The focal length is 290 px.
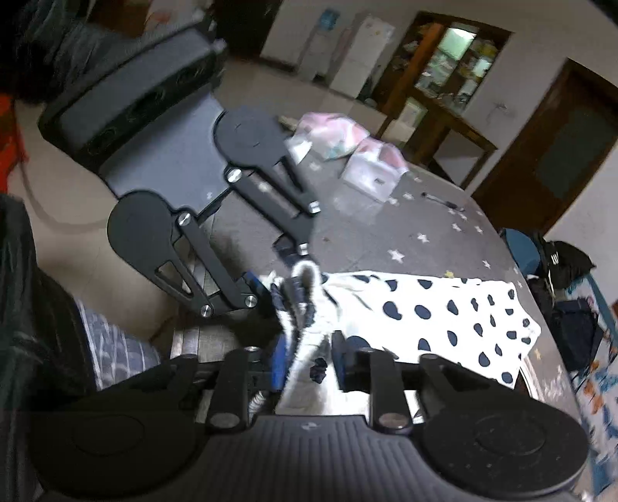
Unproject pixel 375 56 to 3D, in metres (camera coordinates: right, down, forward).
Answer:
(1.011, -3.273, 3.472)

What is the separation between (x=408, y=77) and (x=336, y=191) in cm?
446.5

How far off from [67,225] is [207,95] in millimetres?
1358

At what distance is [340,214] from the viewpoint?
0.398 metres

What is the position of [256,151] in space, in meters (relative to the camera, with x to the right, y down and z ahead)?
(-0.034, -0.074, 0.172)

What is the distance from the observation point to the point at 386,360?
90mm

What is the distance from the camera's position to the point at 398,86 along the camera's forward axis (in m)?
3.542

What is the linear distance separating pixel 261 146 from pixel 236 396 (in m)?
0.154

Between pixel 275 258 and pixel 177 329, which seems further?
pixel 275 258

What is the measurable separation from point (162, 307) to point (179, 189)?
0.972 m

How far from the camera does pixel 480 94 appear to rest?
7.533ft

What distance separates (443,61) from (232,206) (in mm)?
5106

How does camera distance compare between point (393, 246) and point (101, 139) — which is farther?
point (393, 246)

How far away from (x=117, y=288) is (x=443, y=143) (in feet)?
11.088

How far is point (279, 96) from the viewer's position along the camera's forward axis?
2.857 m

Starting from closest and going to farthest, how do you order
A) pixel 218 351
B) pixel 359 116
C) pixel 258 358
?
pixel 258 358 < pixel 218 351 < pixel 359 116

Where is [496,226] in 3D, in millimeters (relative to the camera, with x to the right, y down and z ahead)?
(1748, -386, 2260)

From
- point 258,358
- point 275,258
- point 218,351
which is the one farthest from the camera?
point 275,258

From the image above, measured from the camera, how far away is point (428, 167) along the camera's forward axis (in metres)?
3.116

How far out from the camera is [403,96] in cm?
337.5

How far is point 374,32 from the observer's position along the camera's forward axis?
3143 millimetres

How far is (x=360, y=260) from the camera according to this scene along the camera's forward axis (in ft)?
1.151

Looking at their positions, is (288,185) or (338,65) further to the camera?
(338,65)
